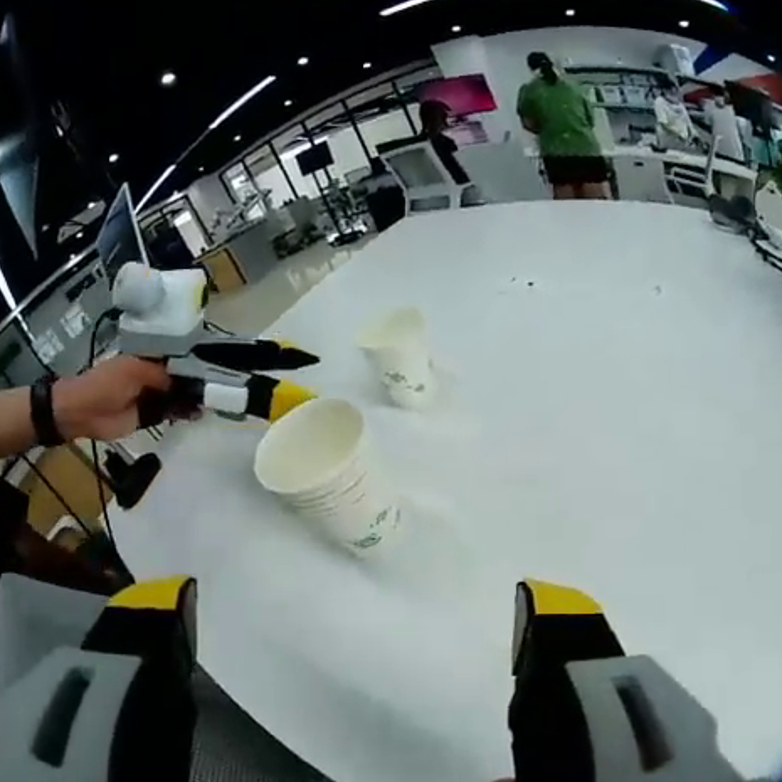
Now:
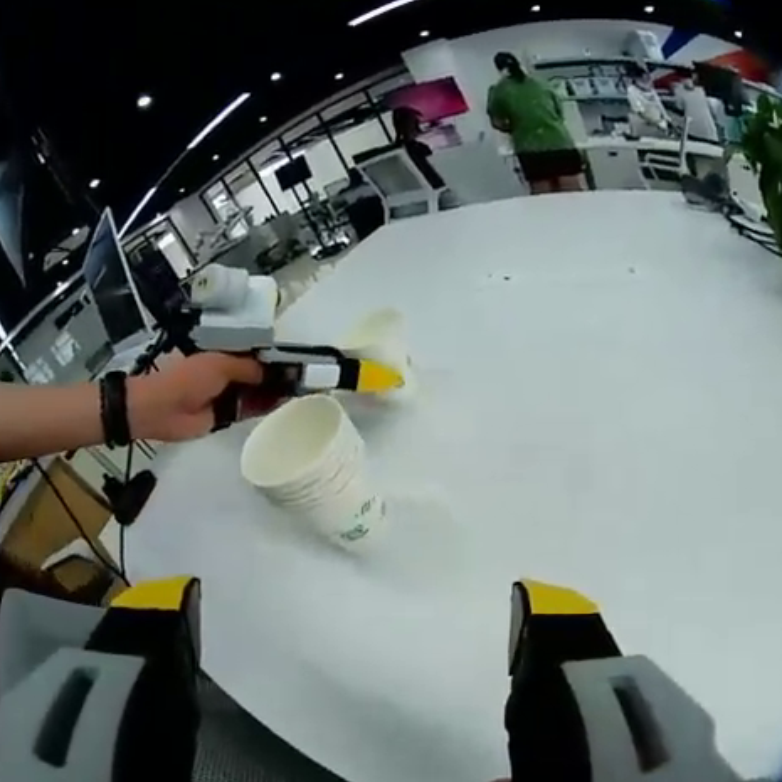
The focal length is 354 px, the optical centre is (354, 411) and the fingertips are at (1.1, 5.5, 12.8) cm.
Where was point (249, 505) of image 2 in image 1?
[257, 502]
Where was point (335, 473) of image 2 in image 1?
[353, 483]
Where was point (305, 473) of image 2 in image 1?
[322, 482]
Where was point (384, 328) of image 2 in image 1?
[405, 329]
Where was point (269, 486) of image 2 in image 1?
[284, 493]
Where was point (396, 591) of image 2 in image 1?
[405, 600]
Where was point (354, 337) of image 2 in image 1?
[374, 336]
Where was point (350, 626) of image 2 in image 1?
[356, 633]
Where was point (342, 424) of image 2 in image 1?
[363, 432]
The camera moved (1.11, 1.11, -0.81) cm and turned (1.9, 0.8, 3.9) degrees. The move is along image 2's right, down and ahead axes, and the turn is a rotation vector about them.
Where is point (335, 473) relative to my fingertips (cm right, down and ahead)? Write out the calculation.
Match in image 1: (353, 483)
Lens distortion: small
Without the rotation = (353, 483) rotated by (-1.9, -0.8, -3.9) degrees = (353, 495)
Shift in y = 495 - 473 = 22 px
Pixels from centre = 495 - 411 = 84 px
Depth = (focal length * move down - pixels from centre * move ahead) / shift = (354 * 1.11 - 84 * (-0.81)) / 22 = (392.94 - (-68.04)) / 22 = 460.98 / 22 = 21.0 cm
Right of the camera = (x - centre x) * depth / focal length = (335 - 354) * 21.0 / 354 = -1.1 cm
Down from the camera = (y - centre y) * depth / focal length = (473 - 411) * 21.0 / 354 = 3.7 cm
From the fingertips = (right, down, depth) - fingertips = (-1.1, 3.7, 21.0) - (1.1, 5.5, 12.8) = (-2.2, -1.8, 8.2) cm
Between the fingers? no
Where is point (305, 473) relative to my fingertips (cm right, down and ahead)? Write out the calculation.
Match in image 1: (322, 482)
Lens distortion: small
Without the rotation = (322, 482) rotated by (-1.9, -0.8, -3.9) degrees = (322, 497)
Shift in y = 497 - 473 = 24 px
Pixels from centre = 497 - 411 = 86 px
Depth = (focal length * move down - pixels from centre * move ahead) / shift = (354 * 1.11 - 86 * (-0.81)) / 24 = (392.94 - (-69.66)) / 24 = 462.6 / 24 = 19.3 cm
Right of the camera = (x - centre x) * depth / focal length = (305 - 354) * 19.3 / 354 = -2.7 cm
Down from the camera = (y - centre y) * depth / focal length = (473 - 411) * 19.3 / 354 = 3.4 cm
From the fingertips = (right, down, depth) - fingertips = (-2.7, 3.4, 19.3) - (1.1, 5.5, 12.8) = (-3.8, -2.1, 6.5) cm
Between the fingers? no
